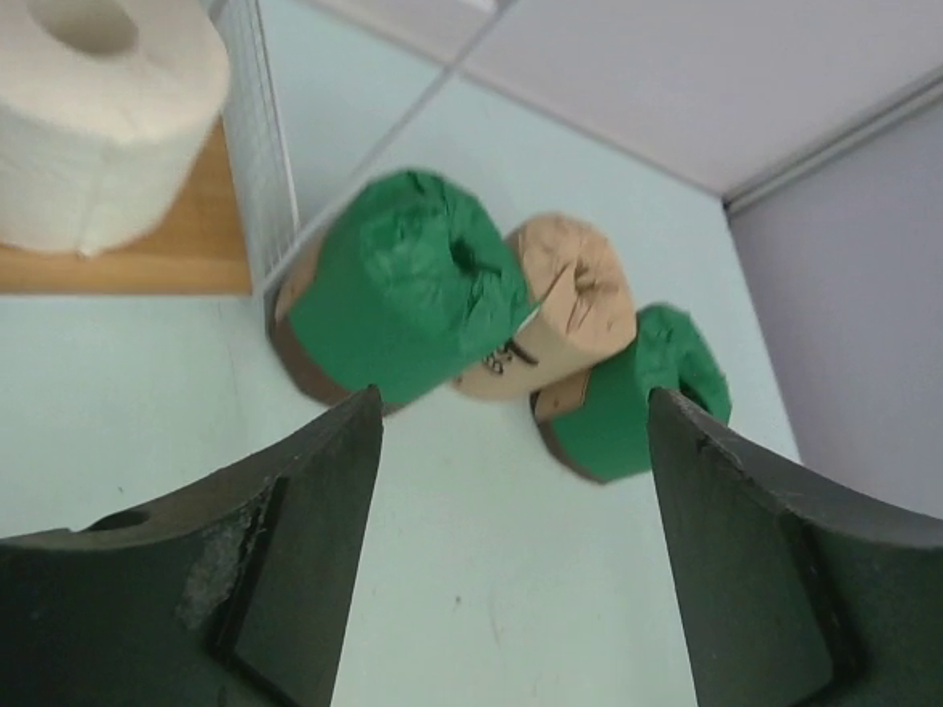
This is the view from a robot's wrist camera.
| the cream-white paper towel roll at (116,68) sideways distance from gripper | 161 mm left |
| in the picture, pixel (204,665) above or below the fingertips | below |
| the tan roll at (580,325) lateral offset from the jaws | 40 mm right |
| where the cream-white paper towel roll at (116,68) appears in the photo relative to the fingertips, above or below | above |
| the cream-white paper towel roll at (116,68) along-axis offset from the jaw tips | 161 mm |
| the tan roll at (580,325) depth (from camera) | 389 mm |
